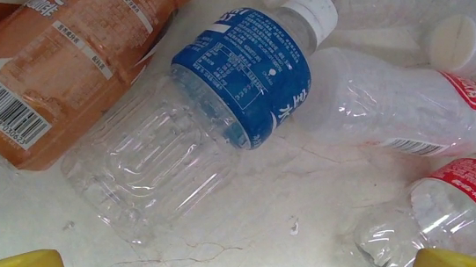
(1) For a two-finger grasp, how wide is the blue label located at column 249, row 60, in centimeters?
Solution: 6
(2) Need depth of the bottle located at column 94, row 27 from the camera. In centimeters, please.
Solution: 15
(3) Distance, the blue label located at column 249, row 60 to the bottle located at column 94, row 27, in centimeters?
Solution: 7
